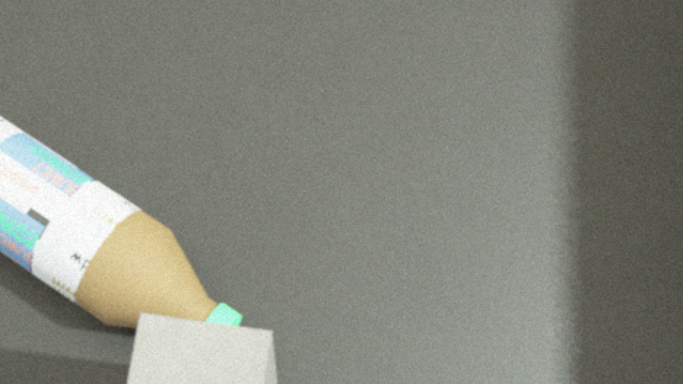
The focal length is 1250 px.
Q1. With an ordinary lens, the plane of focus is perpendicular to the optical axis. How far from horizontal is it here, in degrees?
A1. 18

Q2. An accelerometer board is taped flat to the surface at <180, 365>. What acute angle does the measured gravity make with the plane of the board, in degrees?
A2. 90

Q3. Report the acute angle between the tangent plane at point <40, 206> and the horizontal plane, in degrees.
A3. 4

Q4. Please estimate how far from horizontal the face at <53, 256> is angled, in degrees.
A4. 40

